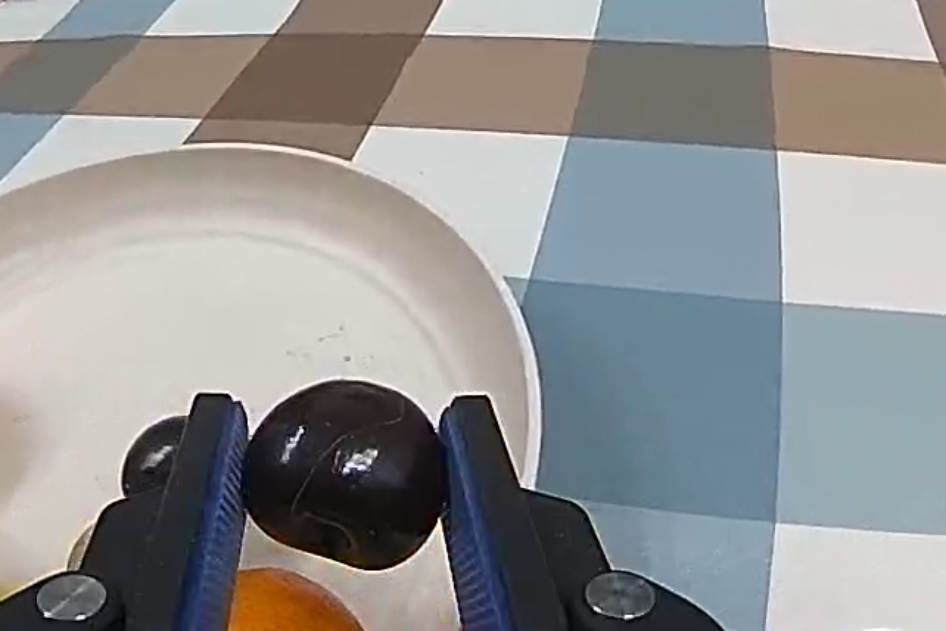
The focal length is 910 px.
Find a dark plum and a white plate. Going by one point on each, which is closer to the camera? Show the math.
Dark plum: pixel (341, 462), depth ≈ 11.0 cm
White plate: pixel (103, 295), depth ≈ 24.2 cm
Compare the depths: 11.0 < 24.2
Closer to the camera: dark plum
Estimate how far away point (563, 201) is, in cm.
24.6
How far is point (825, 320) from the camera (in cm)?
19.2
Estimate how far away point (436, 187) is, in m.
0.263
